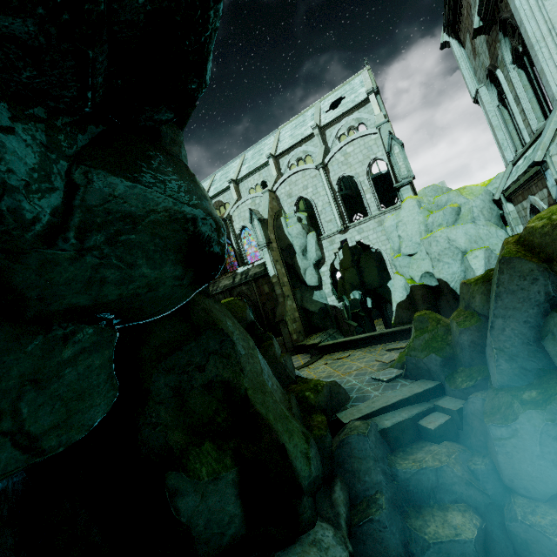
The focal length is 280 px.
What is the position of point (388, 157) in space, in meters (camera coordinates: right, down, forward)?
(7.92, -8.68, 20.05)

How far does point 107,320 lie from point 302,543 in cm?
589

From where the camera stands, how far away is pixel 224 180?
3841cm

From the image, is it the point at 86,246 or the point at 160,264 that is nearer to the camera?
the point at 86,246

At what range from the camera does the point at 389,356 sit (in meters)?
14.0

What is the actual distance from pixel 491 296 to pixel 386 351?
850 centimetres

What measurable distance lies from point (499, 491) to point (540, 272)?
5.35m

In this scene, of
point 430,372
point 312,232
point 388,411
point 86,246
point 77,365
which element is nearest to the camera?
point 86,246

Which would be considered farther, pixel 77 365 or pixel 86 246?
pixel 77 365

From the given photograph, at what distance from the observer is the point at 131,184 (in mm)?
4684

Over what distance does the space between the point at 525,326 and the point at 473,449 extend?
142 inches

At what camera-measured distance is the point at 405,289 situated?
1809cm

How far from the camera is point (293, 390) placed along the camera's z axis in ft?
32.6

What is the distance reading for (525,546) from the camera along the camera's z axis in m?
6.04

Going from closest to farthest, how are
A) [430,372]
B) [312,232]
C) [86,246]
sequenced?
[86,246] < [430,372] < [312,232]

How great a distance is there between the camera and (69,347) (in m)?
4.09

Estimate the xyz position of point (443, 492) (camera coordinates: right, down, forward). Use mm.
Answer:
(4111, 5325, 6941)

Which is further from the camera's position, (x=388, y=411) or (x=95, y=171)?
(x=388, y=411)

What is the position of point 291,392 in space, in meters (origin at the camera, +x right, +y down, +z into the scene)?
(0.48, 4.02, 9.85)

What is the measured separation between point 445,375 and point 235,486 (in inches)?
300

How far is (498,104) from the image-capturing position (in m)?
13.5

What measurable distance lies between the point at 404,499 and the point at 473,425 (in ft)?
9.03

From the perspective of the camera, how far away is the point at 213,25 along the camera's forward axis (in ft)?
14.5
